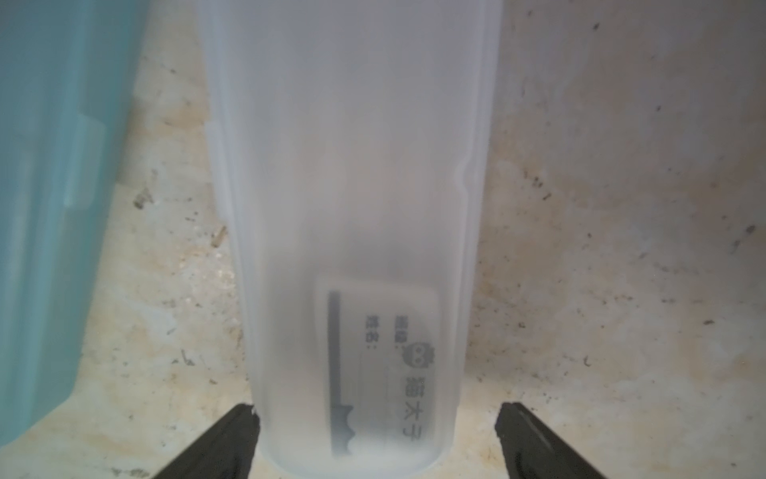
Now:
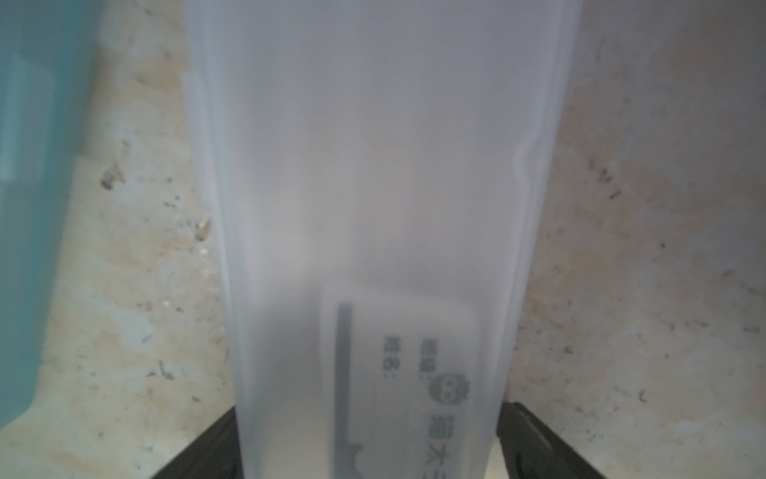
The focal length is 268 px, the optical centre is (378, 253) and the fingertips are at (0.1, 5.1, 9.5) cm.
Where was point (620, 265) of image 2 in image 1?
[556, 253]
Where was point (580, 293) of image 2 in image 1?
[527, 277]
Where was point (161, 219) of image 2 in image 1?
[183, 231]
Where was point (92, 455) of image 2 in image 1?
[123, 436]
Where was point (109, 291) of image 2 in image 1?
[139, 292]
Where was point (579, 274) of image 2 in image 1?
[524, 261]
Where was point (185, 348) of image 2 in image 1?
[203, 337]
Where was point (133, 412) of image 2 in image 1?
[159, 395]
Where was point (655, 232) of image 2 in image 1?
[582, 225]
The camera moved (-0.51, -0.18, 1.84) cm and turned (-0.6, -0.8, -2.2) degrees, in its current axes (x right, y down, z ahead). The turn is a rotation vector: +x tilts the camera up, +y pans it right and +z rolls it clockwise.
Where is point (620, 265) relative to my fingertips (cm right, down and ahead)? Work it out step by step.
In image 1: (556, 253)
Lens distortion: small
Without the rotation = (556, 253) rotated by (0.6, 0.8, 2.2) degrees = (561, 257)
Parallax in x = 561 − 620 = -59 px
Pixels from centre = 561 − 378 = 183 px
Depth = (focal length × move right − pixels from centre × move ahead) / parallax = (268 × (-0.51) − 183 × 1.84) / (-59) = (-136.68 − 336.72) / (-59) = -473.4 / (-59) = 8.0 cm
Right of the camera = (x − centre x) × depth / focal length = (620 − 378) × 8.0 / 268 = 7.2 cm
Down from the camera = (y − centre y) × depth / focal length = (265 − 253) × 8.0 / 268 = 0.4 cm
From the fingertips = (right, down, depth) − fingertips = (7.2, 0.4, 8.0) − (0.1, 5.1, 9.5) = (7.1, -4.7, -1.5) cm
Between the fingers? no
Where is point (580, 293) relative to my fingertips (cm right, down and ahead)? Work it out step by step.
In image 1: (527, 277)
Lens distortion: small
Without the rotation = (527, 277) rotated by (0.6, 0.8, 2.2) degrees = (531, 280)
Parallax in x = 531 − 580 = -49 px
Pixels from centre = 531 − 378 = 153 px
Depth = (focal length × move right − pixels from centre × move ahead) / parallax = (268 × (-0.51) − 153 × 1.84) / (-49) = (-136.68 − 281.52) / (-49) = -418.2 / (-49) = 8.5 cm
Right of the camera = (x − centre x) × depth / focal length = (580 − 378) × 8.5 / 268 = 6.4 cm
Down from the camera = (y − centre y) × depth / focal length = (293 − 253) × 8.5 / 268 = 1.3 cm
From the fingertips = (right, down, depth) − fingertips = (6.4, 1.3, 8.5) − (0.1, 5.1, 9.5) = (6.3, -3.8, -1.0) cm
Between the fingers? no
